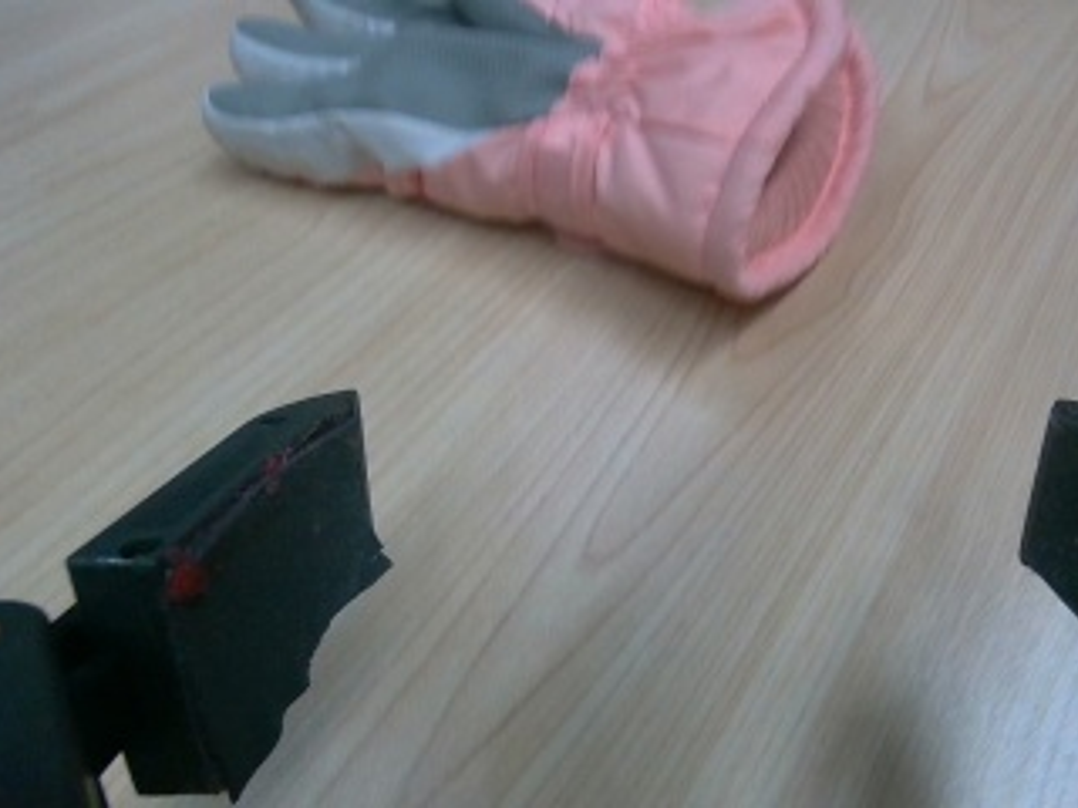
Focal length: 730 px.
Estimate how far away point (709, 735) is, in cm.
11.4
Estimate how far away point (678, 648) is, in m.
0.124
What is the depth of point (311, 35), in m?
0.219
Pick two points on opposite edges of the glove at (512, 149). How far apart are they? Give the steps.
True size ~ 18.5 cm
Edge pixels: (227, 149), (867, 149)
Size in pixels = 867 - 227 = 640 px
